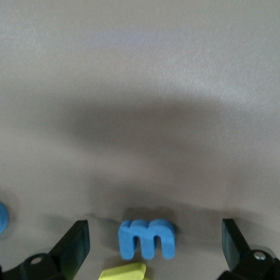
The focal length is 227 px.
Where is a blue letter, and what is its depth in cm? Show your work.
Location: (147, 237)
Edge pixels: (118, 240), (175, 238)
Span in pixels = sqrt((175 - 118)**2 + (240 - 238)**2) = 57 px
Actual span ~ 3.7 cm
Distance from the camera = focal length * actual span / span in pixels = 227 * 3.7 / 57 = 14.7 cm
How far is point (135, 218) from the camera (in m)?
0.150
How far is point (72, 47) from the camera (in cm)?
13.5
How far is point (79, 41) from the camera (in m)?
0.134
